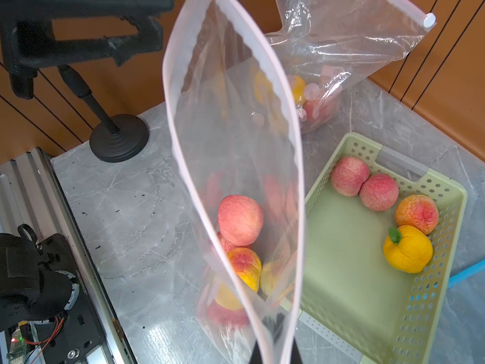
<question>How wide should I open the fingers to get around the pink peach at (379, 191)? Reply in plain English.</question>
<answer>The real-world width of the pink peach at (379, 191) is close to 5.9 centimetres.</answer>
<question>how far apart the pink peach at (379, 191) and the bag at (338, 40)
Reply in plain English.</question>
<answer>A straight line from the pink peach at (379, 191) to the bag at (338, 40) would be 23.2 centimetres long.</answer>
